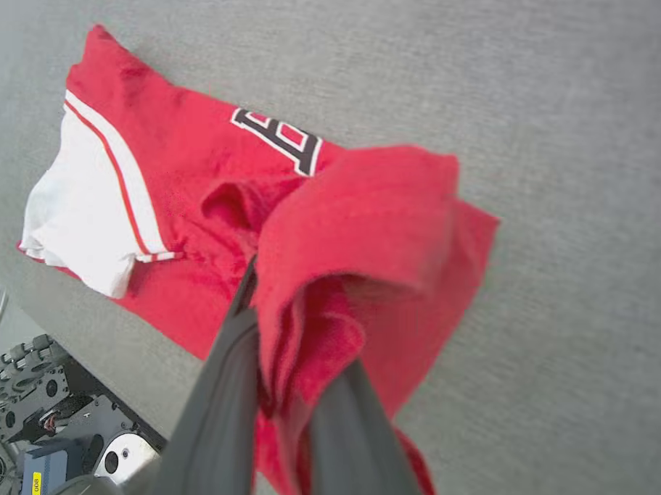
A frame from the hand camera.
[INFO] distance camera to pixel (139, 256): 0.215 meters.
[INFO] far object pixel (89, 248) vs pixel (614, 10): Pixel (89, 248).
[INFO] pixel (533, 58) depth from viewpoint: 0.190 meters.
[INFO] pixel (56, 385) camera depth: 0.461 meters.
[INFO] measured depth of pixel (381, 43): 0.212 meters.
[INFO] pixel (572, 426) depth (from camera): 0.160 meters.
